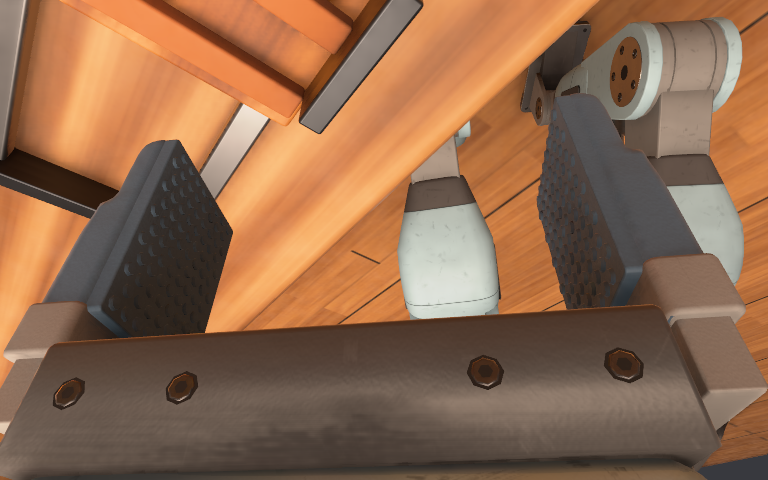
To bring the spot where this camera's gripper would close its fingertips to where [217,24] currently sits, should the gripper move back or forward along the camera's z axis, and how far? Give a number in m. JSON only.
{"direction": "forward", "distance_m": 0.111}

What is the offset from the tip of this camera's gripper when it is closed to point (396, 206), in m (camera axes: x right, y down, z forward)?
(0.045, -0.092, 1.392)

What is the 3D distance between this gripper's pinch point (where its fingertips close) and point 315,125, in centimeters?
13.5

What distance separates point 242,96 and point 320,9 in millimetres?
78

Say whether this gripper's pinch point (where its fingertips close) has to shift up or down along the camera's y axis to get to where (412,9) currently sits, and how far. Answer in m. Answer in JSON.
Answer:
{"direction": "up", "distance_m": 0.084}

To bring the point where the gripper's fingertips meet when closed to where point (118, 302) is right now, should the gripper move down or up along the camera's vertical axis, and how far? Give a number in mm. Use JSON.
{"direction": "down", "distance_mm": 31}

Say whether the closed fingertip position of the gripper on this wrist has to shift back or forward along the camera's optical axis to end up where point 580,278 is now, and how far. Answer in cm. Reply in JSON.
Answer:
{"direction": "back", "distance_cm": 2.8}

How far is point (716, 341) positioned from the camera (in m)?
0.068

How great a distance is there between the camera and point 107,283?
0.299ft

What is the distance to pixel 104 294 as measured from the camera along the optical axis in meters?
0.090

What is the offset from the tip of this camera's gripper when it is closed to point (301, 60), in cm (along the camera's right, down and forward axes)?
(-4.2, -8.1, 12.6)

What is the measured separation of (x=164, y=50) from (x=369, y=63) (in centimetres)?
11.7

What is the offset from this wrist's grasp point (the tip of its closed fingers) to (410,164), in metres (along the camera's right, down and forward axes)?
(0.026, -0.045, 0.259)

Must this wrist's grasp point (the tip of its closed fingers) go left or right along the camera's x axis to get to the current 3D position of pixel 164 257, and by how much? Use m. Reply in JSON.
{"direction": "left", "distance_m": 0.048}

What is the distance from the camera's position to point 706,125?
1.998ft

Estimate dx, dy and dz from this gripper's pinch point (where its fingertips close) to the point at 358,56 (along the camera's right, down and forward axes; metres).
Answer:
(-0.008, -0.070, 0.092)

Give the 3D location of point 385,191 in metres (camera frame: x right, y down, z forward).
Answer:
(0.001, -0.044, 0.414)

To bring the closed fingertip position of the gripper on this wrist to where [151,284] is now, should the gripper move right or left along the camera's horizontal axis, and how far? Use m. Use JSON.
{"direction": "left", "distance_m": 0.049}

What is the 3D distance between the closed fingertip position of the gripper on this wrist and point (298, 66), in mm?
157

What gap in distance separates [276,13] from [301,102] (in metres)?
0.059
